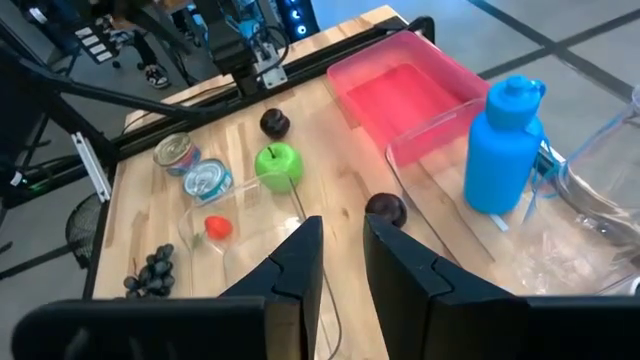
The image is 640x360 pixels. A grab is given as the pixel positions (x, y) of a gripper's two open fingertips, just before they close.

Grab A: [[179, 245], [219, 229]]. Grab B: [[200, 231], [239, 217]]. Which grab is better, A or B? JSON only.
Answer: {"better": "B", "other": "finger_hits_object"}

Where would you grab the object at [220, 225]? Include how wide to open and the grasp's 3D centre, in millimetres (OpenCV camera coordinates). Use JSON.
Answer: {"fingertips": [[207, 242], [233, 217]], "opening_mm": 58, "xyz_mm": [-164, 88, 543]}

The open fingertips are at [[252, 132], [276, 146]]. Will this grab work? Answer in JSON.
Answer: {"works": false, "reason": "slips"}

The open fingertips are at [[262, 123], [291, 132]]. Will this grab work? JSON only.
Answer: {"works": true}

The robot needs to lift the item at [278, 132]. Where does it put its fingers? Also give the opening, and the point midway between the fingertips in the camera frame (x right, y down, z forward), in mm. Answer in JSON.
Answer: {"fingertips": [[259, 136], [293, 119]], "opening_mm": 76, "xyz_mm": [-82, -98, 648]}

